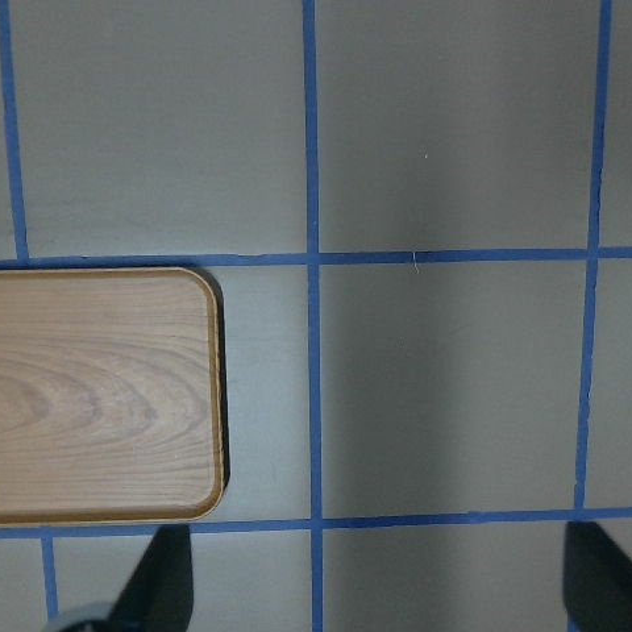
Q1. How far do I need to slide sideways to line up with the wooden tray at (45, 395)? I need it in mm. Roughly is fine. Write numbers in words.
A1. Two hundred fifty-five millimetres to the left.

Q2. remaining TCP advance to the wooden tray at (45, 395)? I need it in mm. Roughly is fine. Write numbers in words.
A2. Three hundred sixty-three millimetres.

